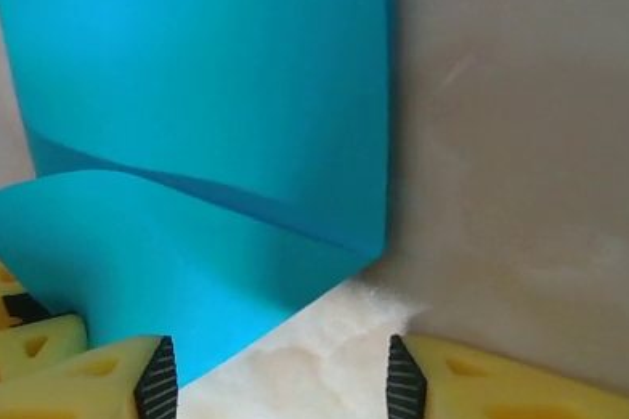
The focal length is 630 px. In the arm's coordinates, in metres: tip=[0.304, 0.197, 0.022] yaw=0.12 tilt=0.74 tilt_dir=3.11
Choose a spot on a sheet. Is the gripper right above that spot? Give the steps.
Sheet: at (198, 26)
Spot straight below the gripper: (332, 327)
Error right in the picture ~ -0.026 m
Error up in the picture ~ 0.045 m
Picture right, in the arm's axes = (cos(yaw), sin(yaw)) = (cos(0.12), sin(0.12)) = (0.993, 0.120)
Picture up, in the arm's axes = (-sin(yaw), cos(yaw)) = (-0.120, 0.993)
Move = error right * picture right + error up * picture up = -0.026 * (0.993, 0.120) + 0.045 * (-0.120, 0.993) = (-0.031, 0.042) m
New position = tip + move = (0.304, 0.197) + (-0.031, 0.042) = (0.273, 0.239) m
Distance to move = sqrt((-0.031)**2 + 0.042**2) = 0.052 m
Lined up (within 0.02 m)? 0.052 >= 0.02, so no
